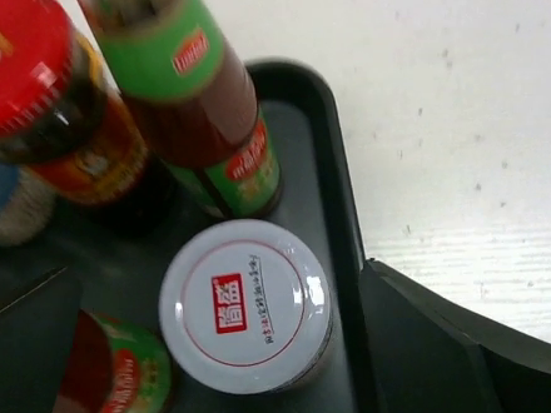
Operator: Report the depth value at the spot at pixel (72,39). (Unit: mm)
Robot: 181 mm
Operator: Tell me the distance between the camera and the red-lidded jar @ (21,83). (Unit: mm)
Robot: 171 mm
Operator: How far does the green yellow-capped bottle @ (183,95) lie from the point of view of this shot, in mm?
Robot: 168 mm
Operator: Say the depth of the short white-lidded jar @ (246,305). (Unit: mm)
Robot: 172 mm
